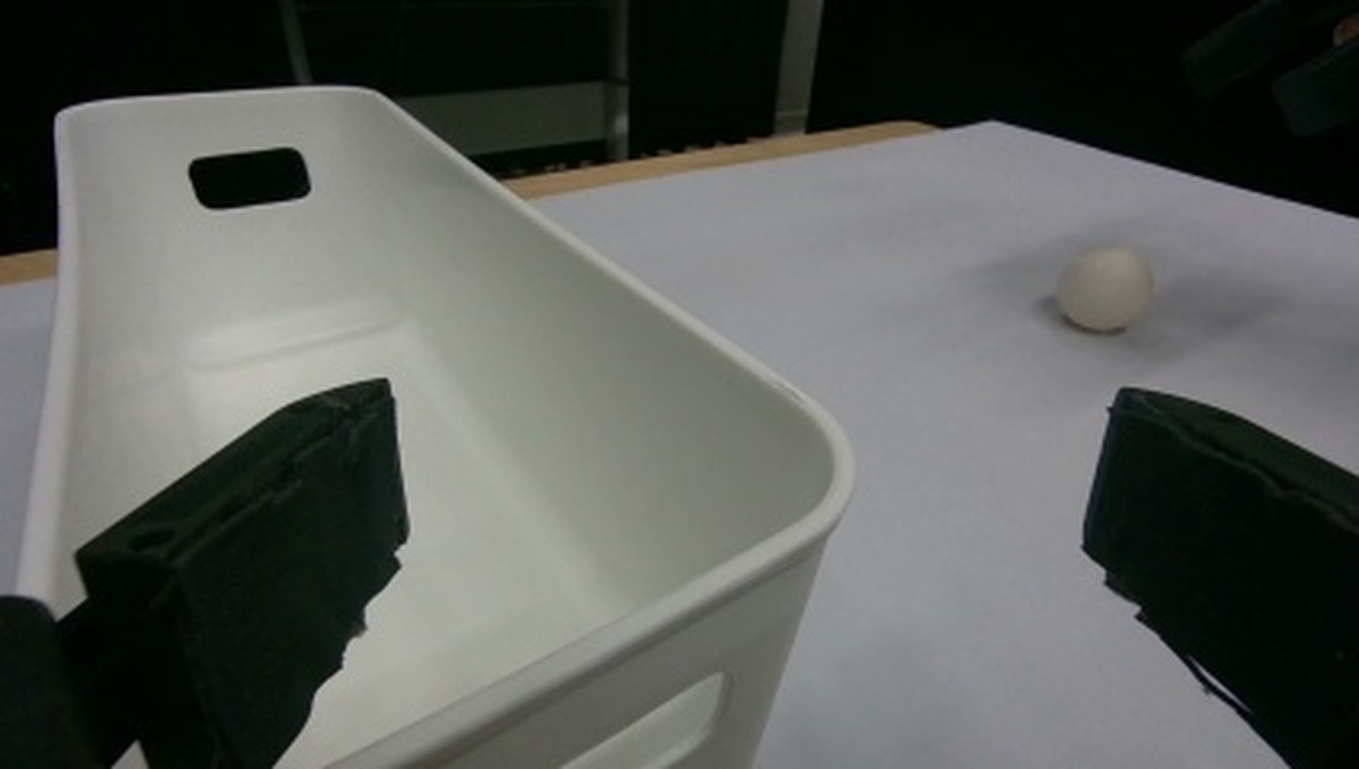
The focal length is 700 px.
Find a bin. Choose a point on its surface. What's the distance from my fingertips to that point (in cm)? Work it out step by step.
Where the fingertips would meet: at (739, 431), depth ≈ 11.4 cm
Bin: at (482, 398), depth ≈ 23.9 cm
Ahead = object depth - fingertip depth = 23.9 - 11.4 = 12.5 cm
Right of the fingertips ≈ -7.7 cm
Down from the fingertips ≈ -0.3 cm
Straight-line distance = √(ahead² + right² + down²) = √(12.5² + (-7.7)² + (-0.3)²) = 14.7 cm
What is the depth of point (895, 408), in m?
0.278
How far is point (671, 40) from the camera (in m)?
1.920
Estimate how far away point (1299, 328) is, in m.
0.355
